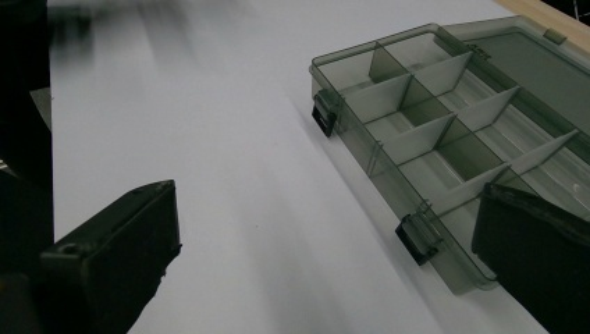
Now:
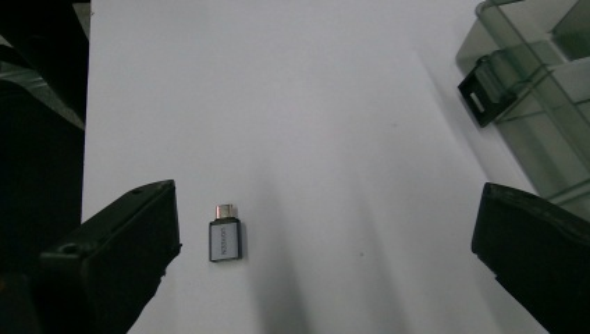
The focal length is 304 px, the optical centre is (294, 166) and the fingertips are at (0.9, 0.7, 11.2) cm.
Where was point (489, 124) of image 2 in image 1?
[333, 135]
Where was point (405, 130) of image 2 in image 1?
[282, 146]
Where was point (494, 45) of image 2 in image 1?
[320, 88]
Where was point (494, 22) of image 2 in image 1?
[317, 76]
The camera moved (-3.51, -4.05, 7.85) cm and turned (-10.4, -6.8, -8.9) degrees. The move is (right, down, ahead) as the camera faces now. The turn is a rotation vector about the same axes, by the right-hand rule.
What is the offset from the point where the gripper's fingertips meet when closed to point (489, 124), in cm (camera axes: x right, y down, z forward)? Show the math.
Match in image 1: (333, 135)
Lens distortion: small
Without the rotation = (333, 135) rotated by (10.4, 6.8, 8.9) degrees = (381, 86)
Shift in x = 381 - 489 = -108 px
Pixels from centre = 381 - 294 = 87 px
Depth = (focal length * move right - pixels from centre * move ahead) / shift = (304 * (-3.51) - 87 * 7.85) / (-108) = (-1067.04 - 682.95) / (-108) = -1749.99 / (-108) = 16.2 cm
Right of the camera = (x - centre x) * depth / focal length = (489 - 294) * 16.2 / 304 = 10.4 cm
Down from the camera = (y - centre y) * depth / focal length = (124 - 166) * 16.2 / 304 = -2.2 cm
Offset = (right, down, depth) - fingertips = (10.4, -2.2, 16.2) - (0.9, 0.7, 11.2) = (9.5, -2.9, 5.0) cm
Between the fingers? no
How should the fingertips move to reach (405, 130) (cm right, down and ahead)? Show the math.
Match in image 1: (282, 146)
Lens distortion: small
Without the rotation = (282, 146) rotated by (10.4, 6.8, 8.9) degrees = (326, 90)
Shift in x = 326 - 405 = -79 px
Pixels from centre = 326 - 294 = 32 px
Depth = (focal length * move right - pixels from centre * move ahead) / shift = (304 * (-3.51) - 32 * 7.85) / (-79) = (-1067.04 - 251.2) / (-79) = -1318.24 / (-79) = 16.7 cm
Right of the camera = (x - centre x) * depth / focal length = (405 - 294) * 16.7 / 304 = 6.1 cm
Down from the camera = (y - centre y) * depth / focal length = (130 - 166) * 16.7 / 304 = -2.0 cm
Offset = (right, down, depth) - fingertips = (6.1, -2.0, 16.7) - (0.9, 0.7, 11.2) = (5.2, -2.7, 5.5) cm
Between the fingers? no
